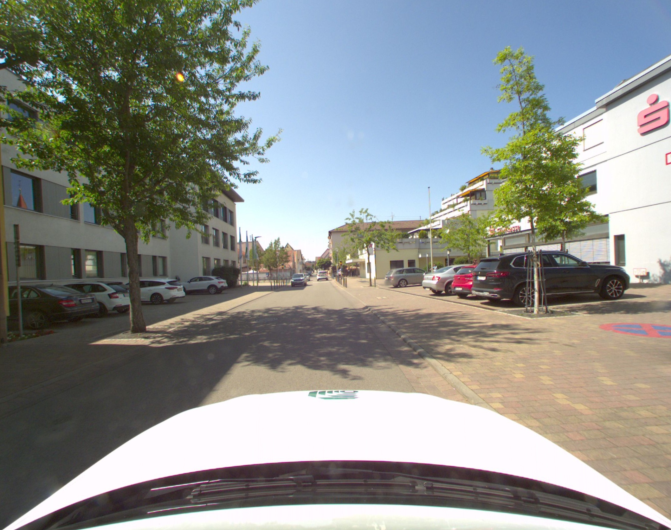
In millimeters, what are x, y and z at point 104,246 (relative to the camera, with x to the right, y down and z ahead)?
(-14689, -1154, 19269)

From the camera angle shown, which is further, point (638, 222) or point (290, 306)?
point (638, 222)

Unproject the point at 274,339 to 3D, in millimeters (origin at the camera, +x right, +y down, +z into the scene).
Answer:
(-1344, 1627, 6724)

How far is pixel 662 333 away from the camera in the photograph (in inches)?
220

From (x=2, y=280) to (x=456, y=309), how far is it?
12.2 metres

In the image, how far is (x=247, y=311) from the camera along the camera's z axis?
12447 millimetres

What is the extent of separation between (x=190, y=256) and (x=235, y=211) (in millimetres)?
16052

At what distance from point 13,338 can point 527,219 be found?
13.7m

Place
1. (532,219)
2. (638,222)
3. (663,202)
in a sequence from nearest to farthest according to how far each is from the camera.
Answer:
(532,219), (663,202), (638,222)

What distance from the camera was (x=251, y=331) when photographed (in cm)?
789

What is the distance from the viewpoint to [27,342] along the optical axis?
6983 mm

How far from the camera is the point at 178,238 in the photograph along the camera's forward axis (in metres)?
27.9

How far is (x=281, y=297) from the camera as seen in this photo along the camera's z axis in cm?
1814

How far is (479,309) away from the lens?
9.66 metres

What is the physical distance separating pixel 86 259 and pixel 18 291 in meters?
11.8

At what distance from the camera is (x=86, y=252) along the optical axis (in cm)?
1820

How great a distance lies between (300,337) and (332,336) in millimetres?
719

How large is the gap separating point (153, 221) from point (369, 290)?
1405 centimetres

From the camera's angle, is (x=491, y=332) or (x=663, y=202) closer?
(x=491, y=332)

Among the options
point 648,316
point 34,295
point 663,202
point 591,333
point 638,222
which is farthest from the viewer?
point 638,222

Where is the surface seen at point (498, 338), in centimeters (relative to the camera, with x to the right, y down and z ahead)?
(309, 139, 588)

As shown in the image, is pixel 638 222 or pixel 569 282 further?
pixel 638 222

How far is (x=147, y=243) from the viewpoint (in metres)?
24.3
